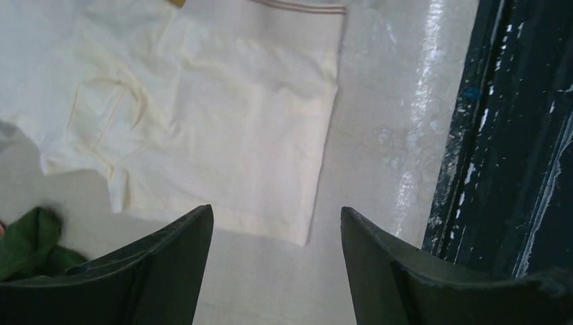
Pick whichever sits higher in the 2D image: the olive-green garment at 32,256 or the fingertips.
The fingertips are higher in the 2D image.
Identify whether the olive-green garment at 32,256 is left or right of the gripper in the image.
Left, that's it.
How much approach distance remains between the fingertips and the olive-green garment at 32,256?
Looks like 4 cm.
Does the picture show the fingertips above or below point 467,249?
In the picture, the fingertips are above point 467,249.
